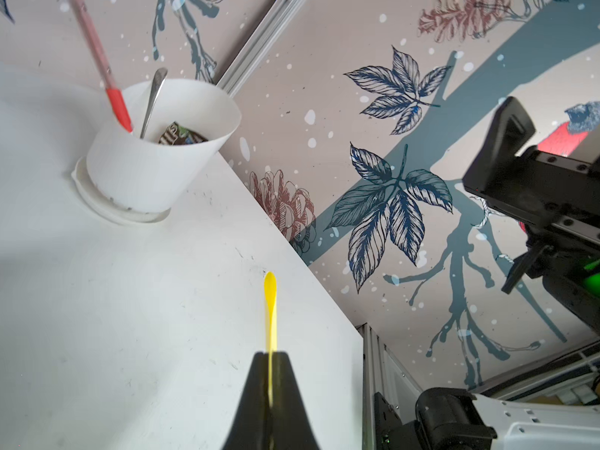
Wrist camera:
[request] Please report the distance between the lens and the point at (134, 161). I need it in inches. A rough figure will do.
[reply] Around 10 in.
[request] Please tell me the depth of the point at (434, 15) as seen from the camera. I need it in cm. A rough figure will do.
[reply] Around 57 cm.
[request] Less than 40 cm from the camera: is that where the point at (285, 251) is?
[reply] No.
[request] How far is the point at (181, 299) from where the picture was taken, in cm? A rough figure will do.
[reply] Around 30 cm.
